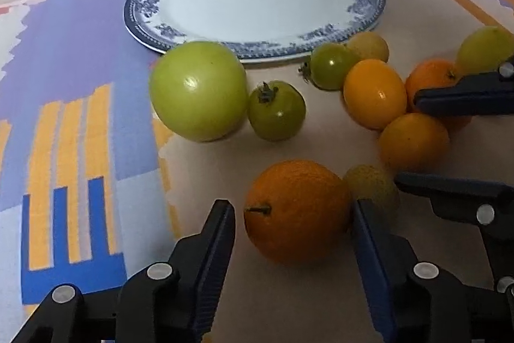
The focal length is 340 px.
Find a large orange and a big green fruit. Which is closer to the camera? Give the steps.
Large orange: at (296, 211), depth ≈ 10.9 cm
Big green fruit: at (198, 91), depth ≈ 14.3 cm
Depths: 10.9 < 14.3
Answer: large orange
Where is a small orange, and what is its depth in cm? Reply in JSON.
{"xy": [413, 143], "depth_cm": 14.2}
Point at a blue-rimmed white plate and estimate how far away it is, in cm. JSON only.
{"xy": [252, 4], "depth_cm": 26.5}
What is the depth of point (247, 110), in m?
0.163
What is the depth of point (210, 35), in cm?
23.2
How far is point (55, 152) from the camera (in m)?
0.164
